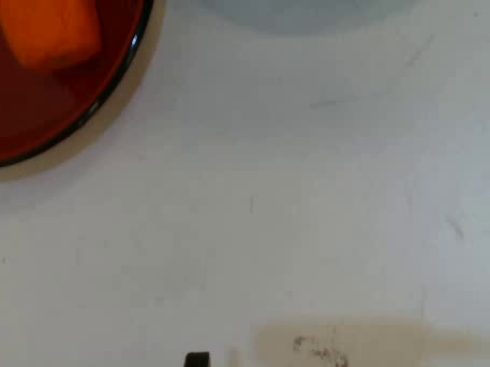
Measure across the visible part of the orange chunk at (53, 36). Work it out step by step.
Physical size ~ 5.5 cm
Endpoints: (4, 36), (101, 36)
Size in pixels = 101 - 4 = 97 px
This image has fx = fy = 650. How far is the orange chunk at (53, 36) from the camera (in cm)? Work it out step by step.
Distance = focal length * physical size / size in pixels = 650 * 5.5 / 97 = 36.9 cm
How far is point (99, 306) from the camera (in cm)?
41.9
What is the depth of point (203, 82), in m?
0.403
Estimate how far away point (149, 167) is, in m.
0.412
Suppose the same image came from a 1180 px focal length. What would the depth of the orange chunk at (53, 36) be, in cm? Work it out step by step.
Distance = focal length * physical size / size in pixels = 1180 * 5.5 / 97 = 66.9 cm
